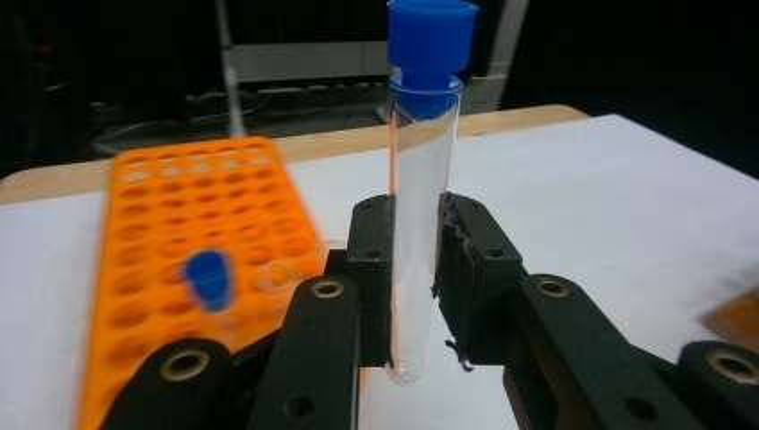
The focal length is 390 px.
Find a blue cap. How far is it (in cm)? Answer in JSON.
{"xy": [206, 271], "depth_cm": 13.6}
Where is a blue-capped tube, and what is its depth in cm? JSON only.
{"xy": [430, 24], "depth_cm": 5.6}
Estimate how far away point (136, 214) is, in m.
0.256
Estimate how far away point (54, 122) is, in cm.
117.2
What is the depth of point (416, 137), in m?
0.067
